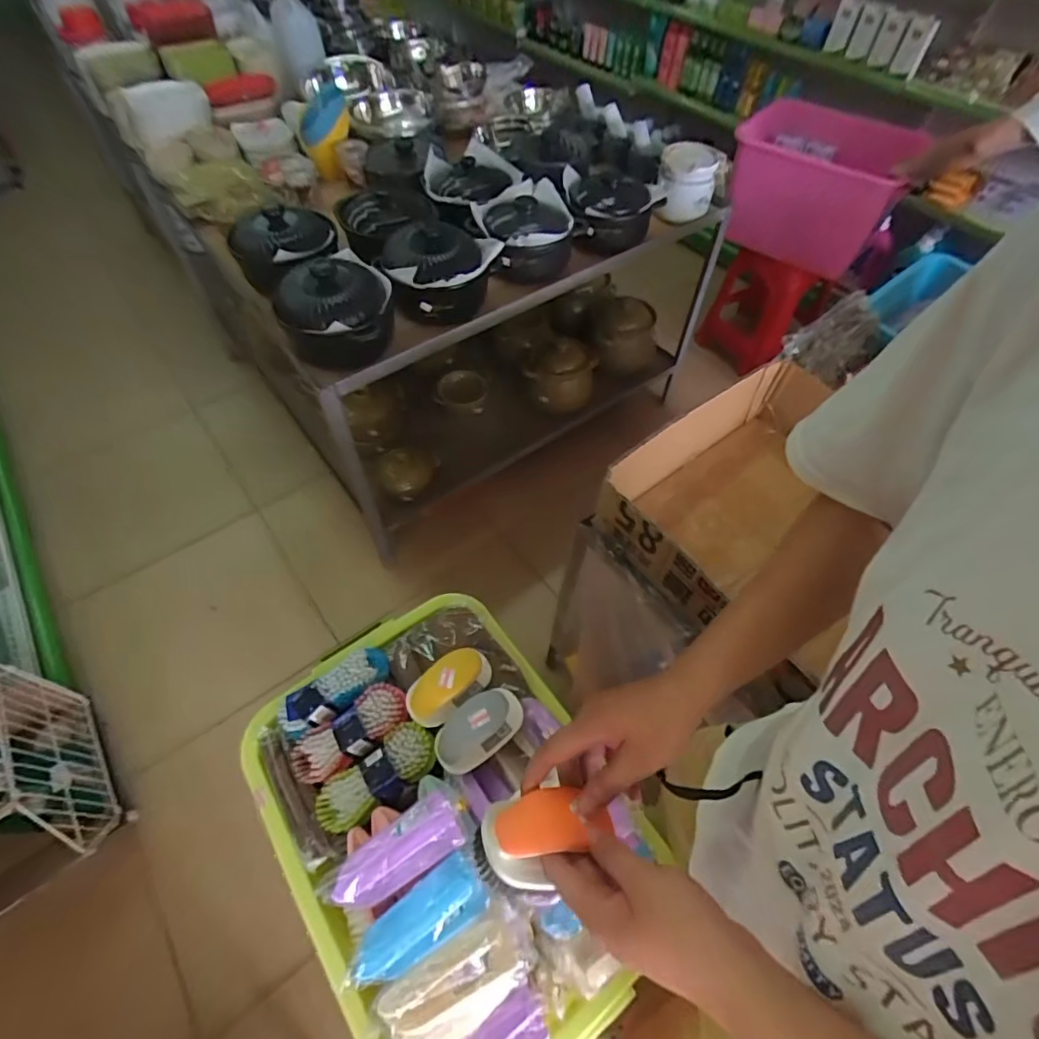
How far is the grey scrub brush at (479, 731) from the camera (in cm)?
63.2
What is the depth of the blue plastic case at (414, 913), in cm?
52.1
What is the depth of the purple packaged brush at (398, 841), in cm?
54.8
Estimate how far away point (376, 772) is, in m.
0.625
